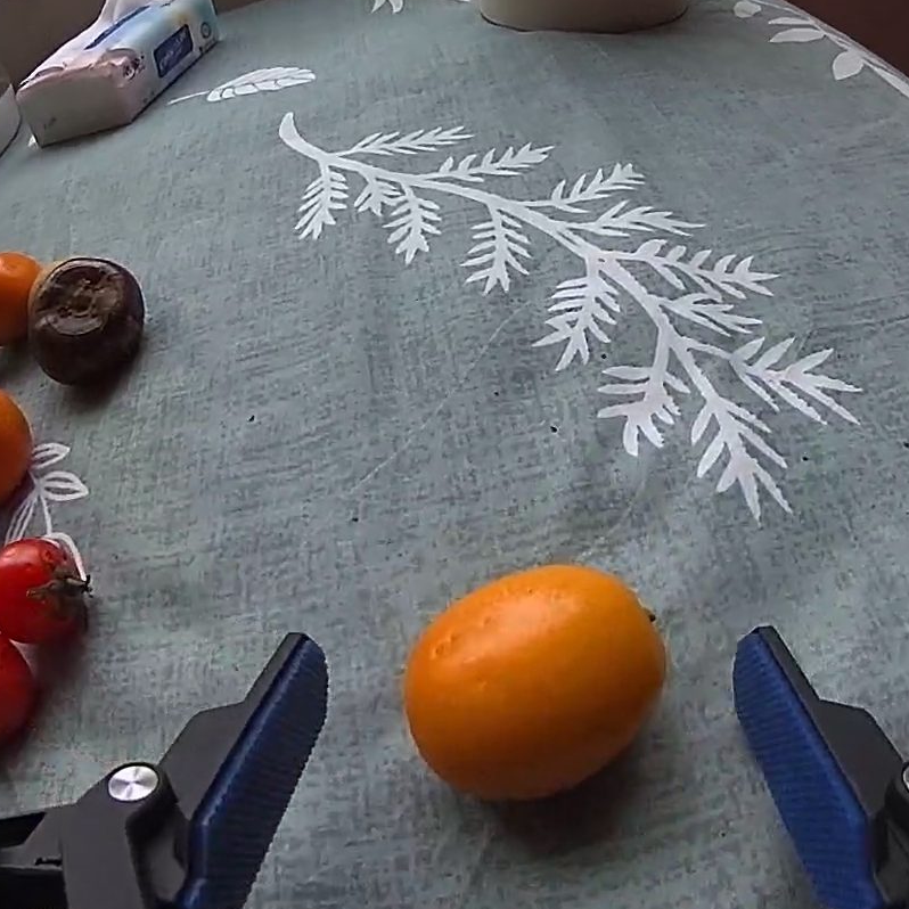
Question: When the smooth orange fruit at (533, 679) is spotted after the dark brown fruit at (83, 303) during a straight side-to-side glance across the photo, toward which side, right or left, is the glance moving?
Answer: Right.

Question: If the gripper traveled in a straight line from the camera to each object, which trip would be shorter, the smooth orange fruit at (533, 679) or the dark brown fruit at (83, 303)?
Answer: The smooth orange fruit.

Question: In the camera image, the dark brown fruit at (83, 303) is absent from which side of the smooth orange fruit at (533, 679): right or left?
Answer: Right.

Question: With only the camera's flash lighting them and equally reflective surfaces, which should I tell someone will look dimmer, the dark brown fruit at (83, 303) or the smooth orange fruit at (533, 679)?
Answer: The dark brown fruit.

